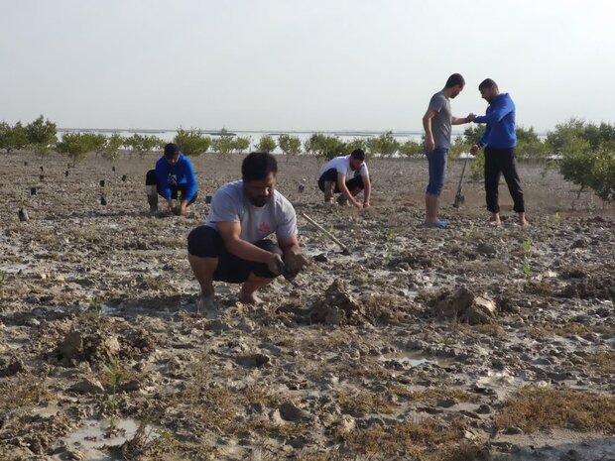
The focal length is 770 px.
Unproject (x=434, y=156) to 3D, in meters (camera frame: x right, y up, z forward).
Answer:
(1.37, 0.80, 8.20)

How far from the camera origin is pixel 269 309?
184 inches

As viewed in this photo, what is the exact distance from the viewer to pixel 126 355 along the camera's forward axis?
12.2ft

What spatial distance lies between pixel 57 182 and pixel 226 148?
18.9 metres

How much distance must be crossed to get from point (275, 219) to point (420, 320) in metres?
1.07

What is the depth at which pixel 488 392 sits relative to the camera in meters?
3.39

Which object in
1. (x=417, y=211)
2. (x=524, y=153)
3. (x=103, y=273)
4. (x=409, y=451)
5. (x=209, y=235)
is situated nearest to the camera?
(x=409, y=451)

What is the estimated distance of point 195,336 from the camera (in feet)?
13.5

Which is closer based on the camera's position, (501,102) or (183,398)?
(183,398)

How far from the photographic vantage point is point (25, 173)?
17594mm

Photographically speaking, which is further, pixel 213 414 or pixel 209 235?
pixel 209 235

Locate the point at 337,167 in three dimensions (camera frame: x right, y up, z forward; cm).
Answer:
(39, 82, 991)

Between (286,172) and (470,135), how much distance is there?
23.5 meters

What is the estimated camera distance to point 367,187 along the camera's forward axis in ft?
32.9

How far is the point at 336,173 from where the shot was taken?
33.9 ft

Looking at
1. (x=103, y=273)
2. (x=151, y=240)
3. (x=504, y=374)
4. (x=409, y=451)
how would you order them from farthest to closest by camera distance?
(x=151, y=240) > (x=103, y=273) > (x=504, y=374) > (x=409, y=451)

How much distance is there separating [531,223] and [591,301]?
4.19m

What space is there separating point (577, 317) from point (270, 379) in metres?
2.26

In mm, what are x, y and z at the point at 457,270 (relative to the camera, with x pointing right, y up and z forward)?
(1217, -321, 6199)

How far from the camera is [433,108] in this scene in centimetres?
814

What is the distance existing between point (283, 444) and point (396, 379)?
89 cm

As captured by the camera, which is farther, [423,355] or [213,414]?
[423,355]

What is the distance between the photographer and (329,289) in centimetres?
465
